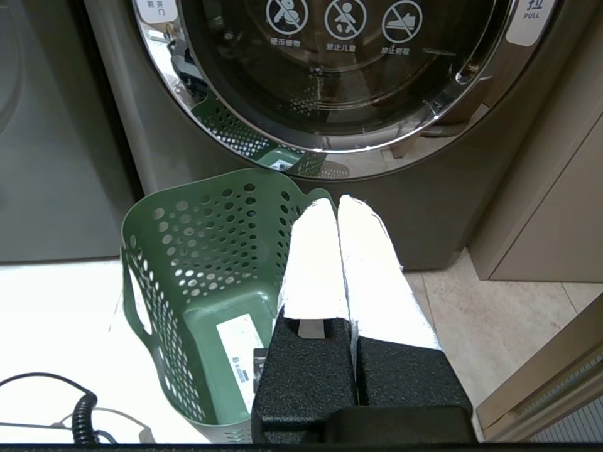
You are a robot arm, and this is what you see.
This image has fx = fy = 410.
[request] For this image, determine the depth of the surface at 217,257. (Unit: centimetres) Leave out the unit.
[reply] 76.9
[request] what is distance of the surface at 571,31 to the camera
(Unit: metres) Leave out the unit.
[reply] 0.543
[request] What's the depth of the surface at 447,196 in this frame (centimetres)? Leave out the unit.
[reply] 74.0
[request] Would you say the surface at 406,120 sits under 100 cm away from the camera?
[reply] Yes
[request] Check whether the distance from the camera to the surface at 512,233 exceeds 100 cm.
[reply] No
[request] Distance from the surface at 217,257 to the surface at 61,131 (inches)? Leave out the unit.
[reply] 13.0
